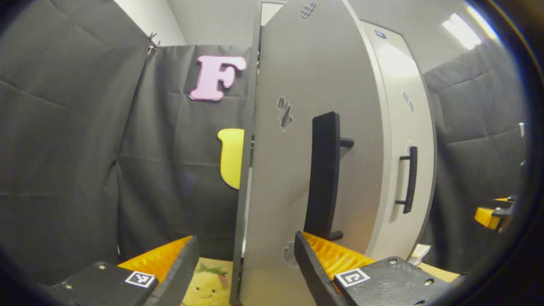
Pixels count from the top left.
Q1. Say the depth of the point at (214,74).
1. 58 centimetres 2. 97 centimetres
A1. 2.

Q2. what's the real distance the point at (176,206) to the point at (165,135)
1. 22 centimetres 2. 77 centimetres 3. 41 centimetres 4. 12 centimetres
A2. 3.

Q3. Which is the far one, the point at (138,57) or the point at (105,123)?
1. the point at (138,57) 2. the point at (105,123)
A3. 1.

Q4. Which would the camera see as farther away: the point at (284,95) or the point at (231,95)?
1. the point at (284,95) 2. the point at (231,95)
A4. 2.

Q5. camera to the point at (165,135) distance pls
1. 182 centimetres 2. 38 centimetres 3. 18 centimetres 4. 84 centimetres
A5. 4.

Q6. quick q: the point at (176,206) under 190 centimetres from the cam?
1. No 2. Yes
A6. 2.

